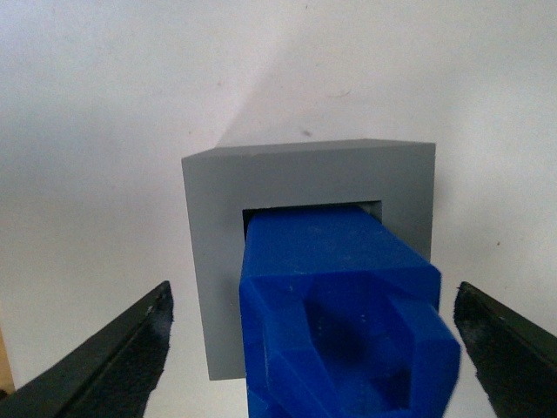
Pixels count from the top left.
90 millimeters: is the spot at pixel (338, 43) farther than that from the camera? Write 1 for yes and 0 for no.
1
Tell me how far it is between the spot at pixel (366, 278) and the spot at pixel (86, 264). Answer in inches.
~7.2 inches
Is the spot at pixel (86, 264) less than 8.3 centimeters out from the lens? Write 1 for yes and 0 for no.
0
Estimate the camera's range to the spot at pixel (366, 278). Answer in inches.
~3.0 inches
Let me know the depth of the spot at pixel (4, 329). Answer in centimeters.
~20.6 centimeters
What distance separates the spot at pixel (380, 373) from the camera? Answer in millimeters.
~75 millimeters
